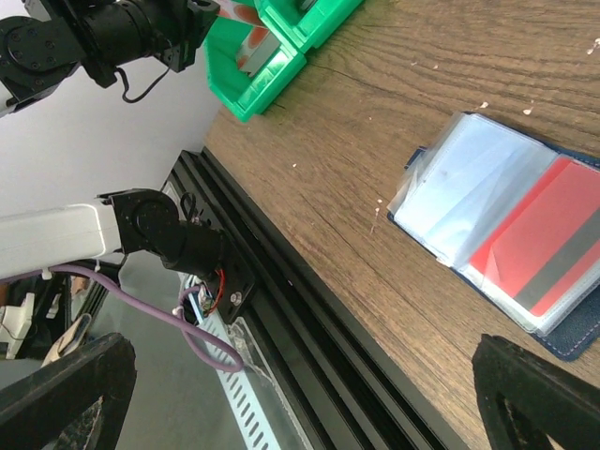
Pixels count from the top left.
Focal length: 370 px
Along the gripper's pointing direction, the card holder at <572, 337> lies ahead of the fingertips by 0.082 meters.
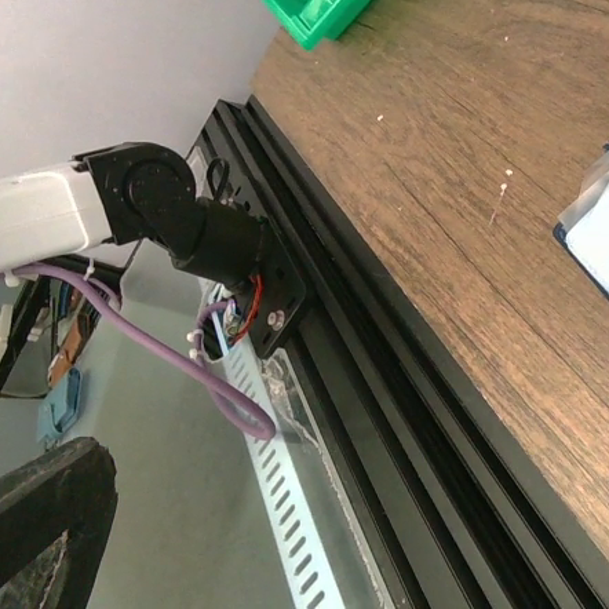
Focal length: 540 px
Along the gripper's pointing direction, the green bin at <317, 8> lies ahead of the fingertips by 0.416 meters.
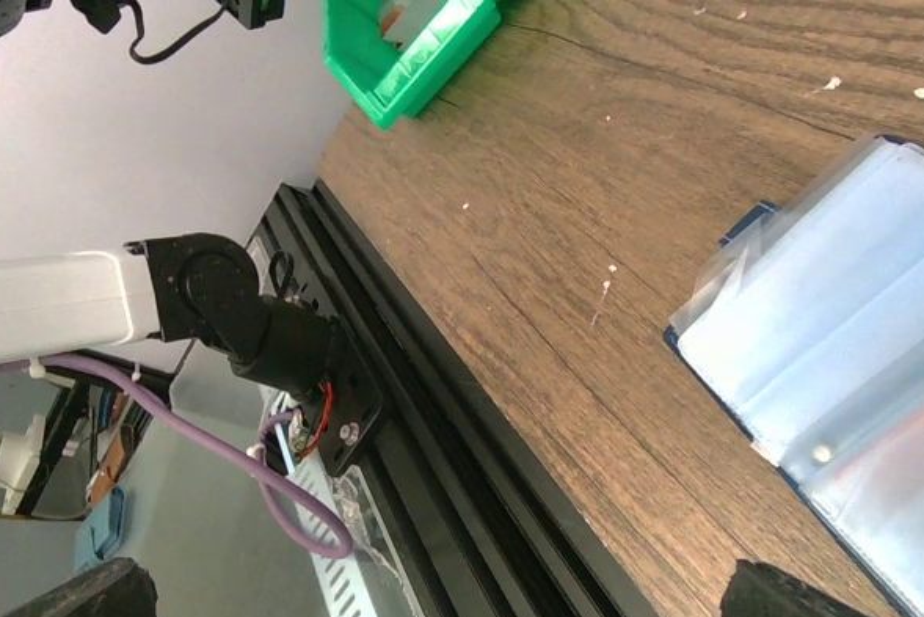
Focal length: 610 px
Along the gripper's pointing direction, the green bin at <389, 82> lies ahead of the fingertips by 0.422 meters.
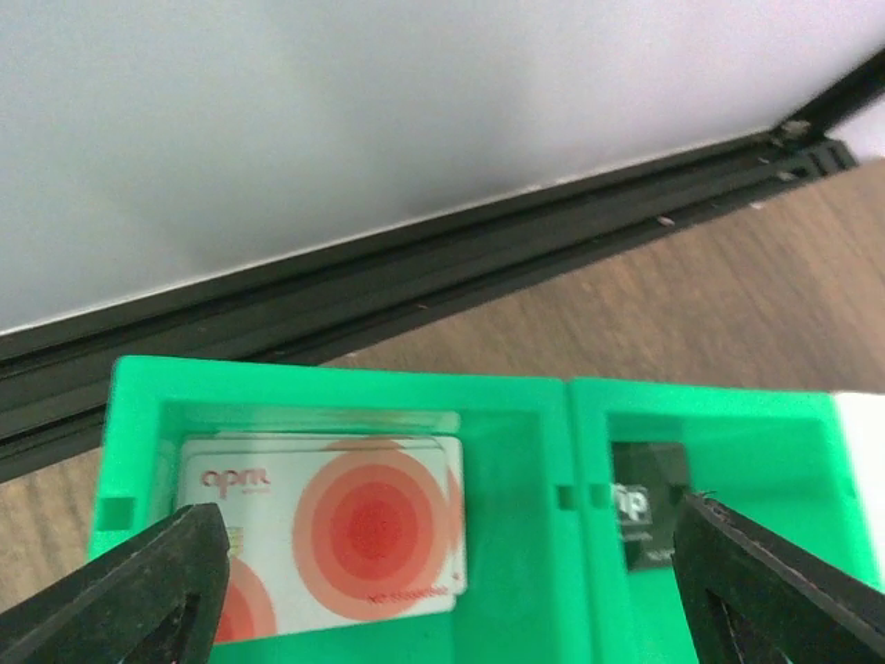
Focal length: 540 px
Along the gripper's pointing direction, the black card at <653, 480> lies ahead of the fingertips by 0.121 meters.
